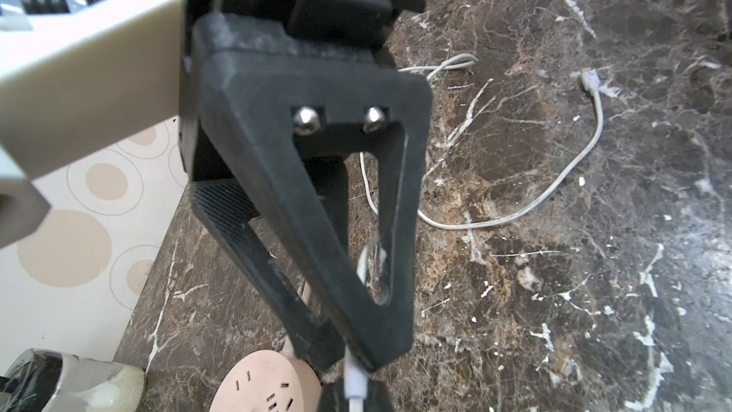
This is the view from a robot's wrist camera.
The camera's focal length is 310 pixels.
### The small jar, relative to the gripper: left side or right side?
left

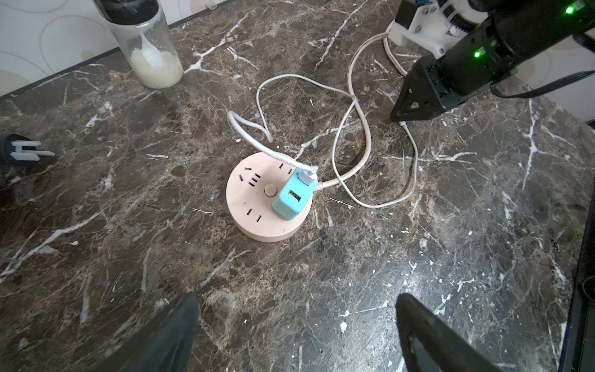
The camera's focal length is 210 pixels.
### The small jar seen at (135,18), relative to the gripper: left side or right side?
left

